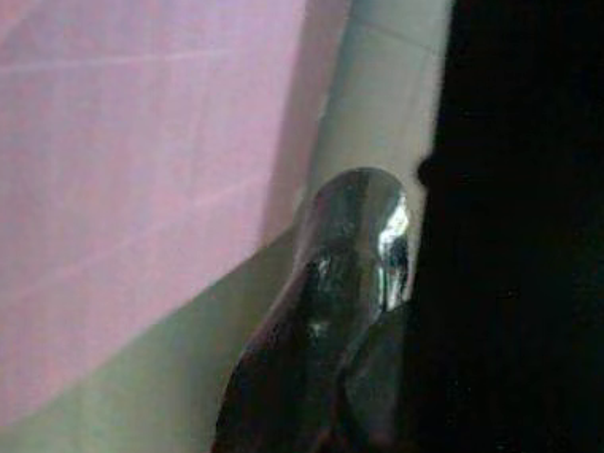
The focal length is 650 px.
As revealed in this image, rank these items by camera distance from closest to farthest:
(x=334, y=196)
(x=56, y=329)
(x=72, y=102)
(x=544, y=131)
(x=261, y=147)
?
(x=544, y=131) < (x=334, y=196) < (x=72, y=102) < (x=56, y=329) < (x=261, y=147)

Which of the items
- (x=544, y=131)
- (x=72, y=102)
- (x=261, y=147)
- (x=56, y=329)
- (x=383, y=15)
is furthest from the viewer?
(x=383, y=15)

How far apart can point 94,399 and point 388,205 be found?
615 millimetres

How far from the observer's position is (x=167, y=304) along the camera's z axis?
26.67 inches

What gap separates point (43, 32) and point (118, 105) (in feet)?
0.292

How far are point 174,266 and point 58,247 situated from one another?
17.5 centimetres

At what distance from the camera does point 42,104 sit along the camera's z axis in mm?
410

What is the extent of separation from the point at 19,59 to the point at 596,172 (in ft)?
1.283

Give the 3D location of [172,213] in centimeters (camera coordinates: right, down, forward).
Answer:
(-11.6, -1.2, 60.0)

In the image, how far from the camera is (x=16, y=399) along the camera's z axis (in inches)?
20.81

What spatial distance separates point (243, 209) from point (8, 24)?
15.55 inches

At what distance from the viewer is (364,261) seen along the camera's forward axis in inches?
3.18

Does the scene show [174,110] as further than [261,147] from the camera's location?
No

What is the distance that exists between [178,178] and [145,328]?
168mm

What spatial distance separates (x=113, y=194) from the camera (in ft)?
1.678

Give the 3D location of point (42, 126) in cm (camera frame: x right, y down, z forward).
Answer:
(-16.0, -6.3, 41.8)

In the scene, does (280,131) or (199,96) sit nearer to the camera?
(199,96)

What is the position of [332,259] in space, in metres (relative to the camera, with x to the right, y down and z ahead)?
(0.004, 0.004, 0.081)

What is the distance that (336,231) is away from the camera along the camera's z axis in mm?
88

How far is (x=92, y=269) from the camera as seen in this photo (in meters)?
0.534

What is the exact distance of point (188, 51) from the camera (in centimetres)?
51.1

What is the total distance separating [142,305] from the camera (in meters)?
0.627

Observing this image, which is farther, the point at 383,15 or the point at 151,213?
the point at 383,15
